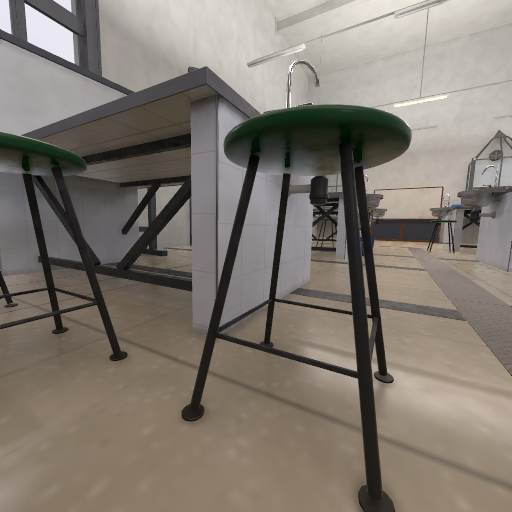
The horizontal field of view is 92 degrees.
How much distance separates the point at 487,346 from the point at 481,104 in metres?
10.243

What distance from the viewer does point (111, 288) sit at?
59.28 inches

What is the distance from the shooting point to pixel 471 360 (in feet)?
2.477

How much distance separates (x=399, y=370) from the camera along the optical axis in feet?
2.274

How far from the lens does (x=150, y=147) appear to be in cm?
123.3

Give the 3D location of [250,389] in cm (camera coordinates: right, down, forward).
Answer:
(-1.3, 32.3, 59.9)

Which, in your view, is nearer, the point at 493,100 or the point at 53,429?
the point at 53,429

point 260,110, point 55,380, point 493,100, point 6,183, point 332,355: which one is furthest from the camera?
point 493,100

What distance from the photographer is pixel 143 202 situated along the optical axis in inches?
91.99

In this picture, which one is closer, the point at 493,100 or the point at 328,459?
the point at 328,459

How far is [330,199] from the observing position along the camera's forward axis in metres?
3.384

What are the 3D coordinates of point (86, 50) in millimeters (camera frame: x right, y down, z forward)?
(-2046, -2480, 2987)

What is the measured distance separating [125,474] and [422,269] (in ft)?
9.211

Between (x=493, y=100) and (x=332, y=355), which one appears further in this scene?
(x=493, y=100)

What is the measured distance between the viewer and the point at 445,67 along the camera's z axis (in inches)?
308.18

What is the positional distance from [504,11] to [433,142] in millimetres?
3331

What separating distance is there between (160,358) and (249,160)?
23.98 inches

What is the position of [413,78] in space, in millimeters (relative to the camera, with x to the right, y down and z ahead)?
(5247, -5914, 8245)

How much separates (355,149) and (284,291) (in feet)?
3.376

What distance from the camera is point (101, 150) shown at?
1395 mm

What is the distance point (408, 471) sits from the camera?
40.4 cm

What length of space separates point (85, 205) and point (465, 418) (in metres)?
2.725

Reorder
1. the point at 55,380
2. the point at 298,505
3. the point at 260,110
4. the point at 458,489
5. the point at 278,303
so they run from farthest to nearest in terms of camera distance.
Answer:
the point at 260,110, the point at 278,303, the point at 55,380, the point at 458,489, the point at 298,505
